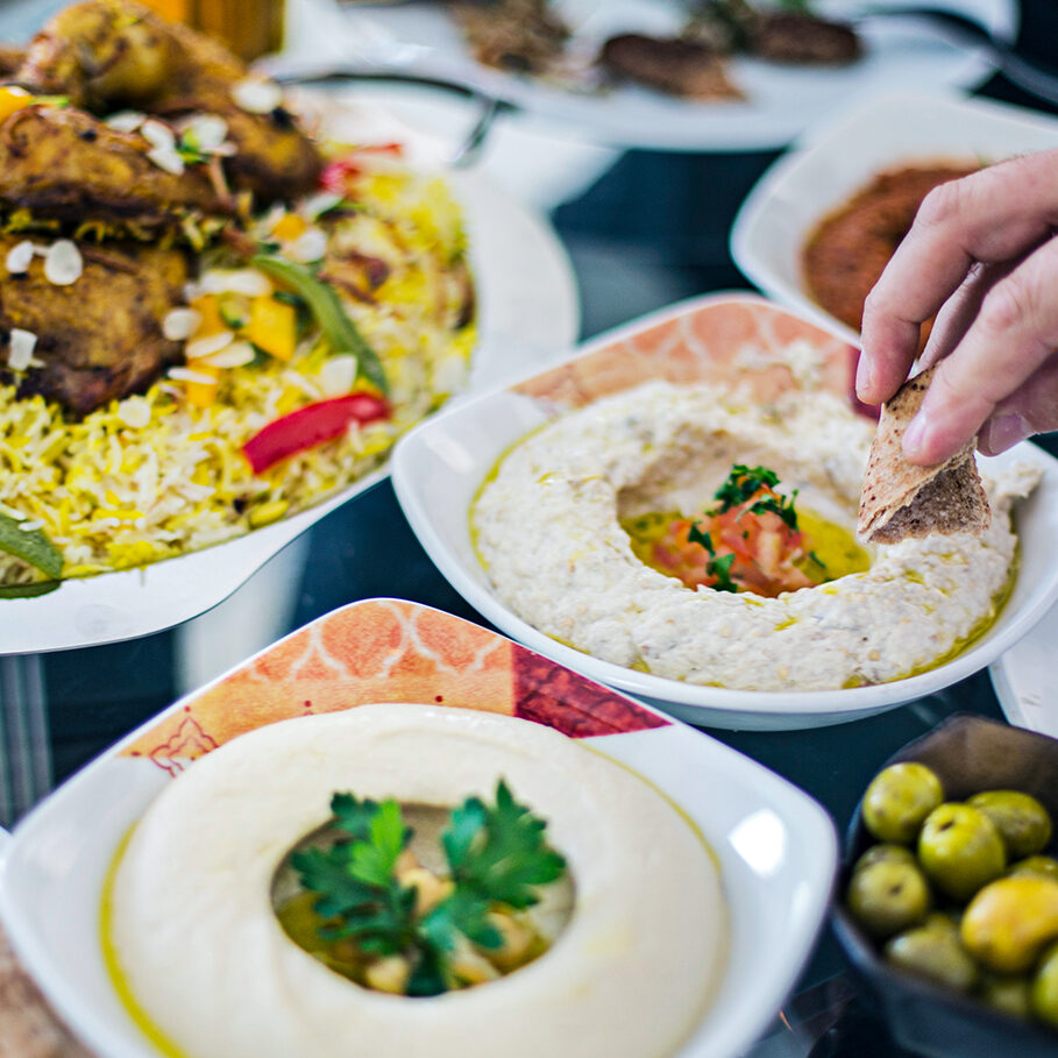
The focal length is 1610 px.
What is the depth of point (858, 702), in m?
0.361
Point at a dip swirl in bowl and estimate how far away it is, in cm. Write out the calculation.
Position in the image: (703, 624)
Opposite edges: (475, 503), (1001, 596)
Size in the image = √((1001 − 475)² + (596 − 503)²) = 534 px
Actual size ≈ 13.1 cm
Distance from the camera = focal length × actual size ÷ size in the image = 1610 × 13.1 ÷ 534 = 39.5 cm
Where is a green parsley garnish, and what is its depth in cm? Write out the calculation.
Position in the image: (389, 904)
Opposite edges: (317, 900), (563, 860)
Size in the image = √((563 − 317)² + (900 − 860)²) = 249 px
Actual size ≈ 4.9 cm
Distance from the camera = focal length × actual size ÷ size in the image = 1610 × 4.9 ÷ 249 = 31.7 cm
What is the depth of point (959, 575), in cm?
39.1
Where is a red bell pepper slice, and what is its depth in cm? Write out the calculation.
Position in the image: (311, 427)
Opposite edges: (243, 454), (382, 399)
Size in the image = √((382 − 243)² + (454 − 399)²) = 149 px
Actual size ≈ 4.3 cm
Distance from the camera = focal length × actual size ÷ size in the image = 1610 × 4.3 ÷ 149 = 46.5 cm
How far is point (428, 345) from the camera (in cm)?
51.0
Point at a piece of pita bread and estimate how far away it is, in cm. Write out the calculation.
Position in the image: (917, 487)
Opposite edges: (889, 400), (934, 531)
Size in the image = √((934 − 889)² + (531 − 400)²) = 139 px
Actual size ≈ 3.2 cm
Distance from the camera = focal length × actual size ÷ size in the image = 1610 × 3.2 ÷ 139 = 37.1 cm
